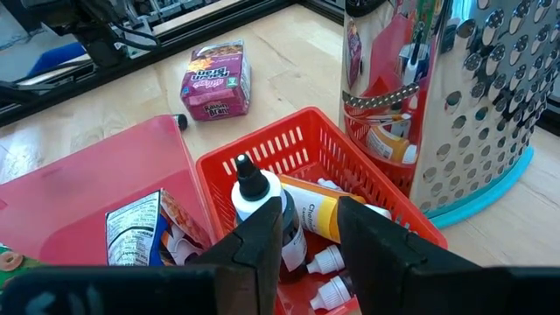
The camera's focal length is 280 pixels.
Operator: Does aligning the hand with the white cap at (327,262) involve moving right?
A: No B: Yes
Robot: B
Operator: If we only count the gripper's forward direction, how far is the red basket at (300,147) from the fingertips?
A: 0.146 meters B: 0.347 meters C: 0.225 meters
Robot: A
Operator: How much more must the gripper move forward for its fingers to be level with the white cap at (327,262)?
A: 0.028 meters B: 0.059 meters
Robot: B
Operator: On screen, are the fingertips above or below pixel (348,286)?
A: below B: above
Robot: B
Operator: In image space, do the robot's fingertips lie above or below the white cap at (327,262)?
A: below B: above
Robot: B
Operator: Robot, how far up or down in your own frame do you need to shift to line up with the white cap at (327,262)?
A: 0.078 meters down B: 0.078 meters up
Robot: A
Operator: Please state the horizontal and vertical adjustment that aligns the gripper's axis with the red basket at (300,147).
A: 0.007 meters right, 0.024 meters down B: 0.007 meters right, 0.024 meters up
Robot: A
